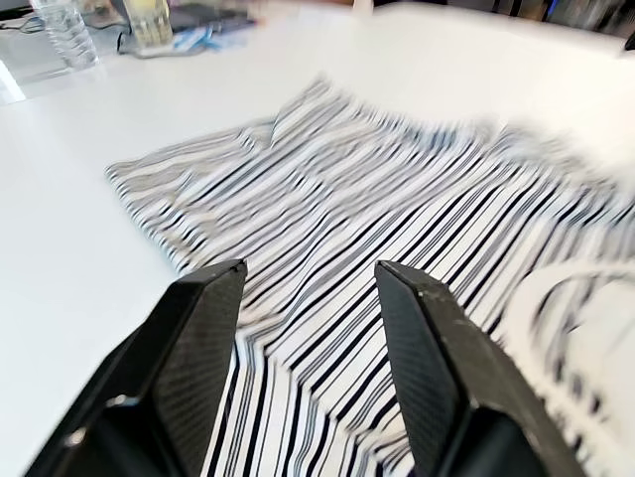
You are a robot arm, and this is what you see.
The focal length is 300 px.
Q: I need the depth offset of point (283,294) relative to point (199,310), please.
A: 6.3 in
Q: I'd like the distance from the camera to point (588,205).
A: 11.4 in
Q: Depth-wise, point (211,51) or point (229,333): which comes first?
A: Point (229,333)
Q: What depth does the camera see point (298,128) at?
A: 16.1 in
